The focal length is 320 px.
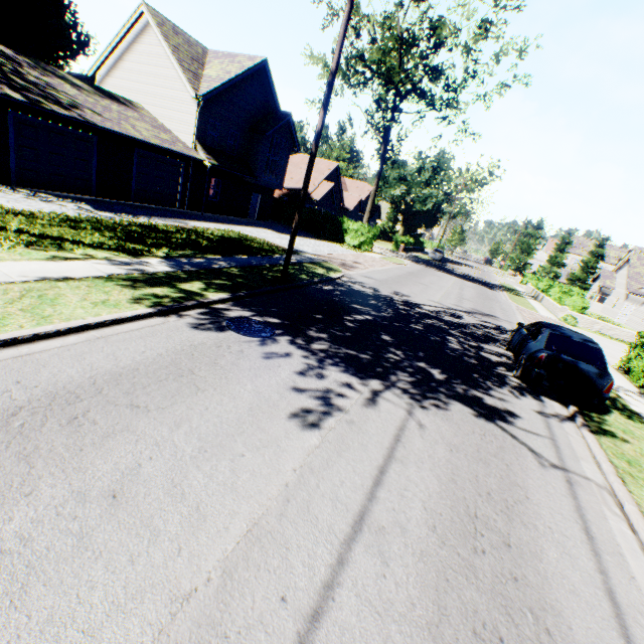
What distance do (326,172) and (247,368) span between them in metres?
36.4

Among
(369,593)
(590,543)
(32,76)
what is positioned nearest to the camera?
(369,593)

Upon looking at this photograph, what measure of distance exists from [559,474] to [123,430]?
6.72 meters

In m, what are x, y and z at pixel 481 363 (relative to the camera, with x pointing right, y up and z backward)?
(4.78, -1.25, -9.66)

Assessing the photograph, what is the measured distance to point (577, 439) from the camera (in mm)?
6863

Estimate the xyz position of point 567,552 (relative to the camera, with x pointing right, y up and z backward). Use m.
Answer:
(3.01, -2.83, -3.95)

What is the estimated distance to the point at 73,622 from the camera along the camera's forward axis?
2.20 m

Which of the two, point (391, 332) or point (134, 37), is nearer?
point (391, 332)

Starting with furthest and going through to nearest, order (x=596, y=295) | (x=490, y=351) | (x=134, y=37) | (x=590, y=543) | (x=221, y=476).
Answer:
(x=596, y=295) → (x=134, y=37) → (x=490, y=351) → (x=590, y=543) → (x=221, y=476)

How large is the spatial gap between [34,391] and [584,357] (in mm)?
11164

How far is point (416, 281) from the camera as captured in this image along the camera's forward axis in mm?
21750

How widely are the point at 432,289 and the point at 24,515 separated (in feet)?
67.2

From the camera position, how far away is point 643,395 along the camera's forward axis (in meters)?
11.0

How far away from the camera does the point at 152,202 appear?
20266mm

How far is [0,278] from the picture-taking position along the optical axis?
20.1 ft

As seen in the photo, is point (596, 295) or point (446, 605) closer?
point (446, 605)

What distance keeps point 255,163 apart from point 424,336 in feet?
71.2

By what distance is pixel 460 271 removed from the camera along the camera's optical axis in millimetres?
41094

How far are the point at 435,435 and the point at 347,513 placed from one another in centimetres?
252

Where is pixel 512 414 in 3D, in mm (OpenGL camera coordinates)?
(4201, -2028, -7094)

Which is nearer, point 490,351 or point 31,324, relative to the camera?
point 31,324

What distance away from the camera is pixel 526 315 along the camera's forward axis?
69.4 feet

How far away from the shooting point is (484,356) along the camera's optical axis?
34.1ft
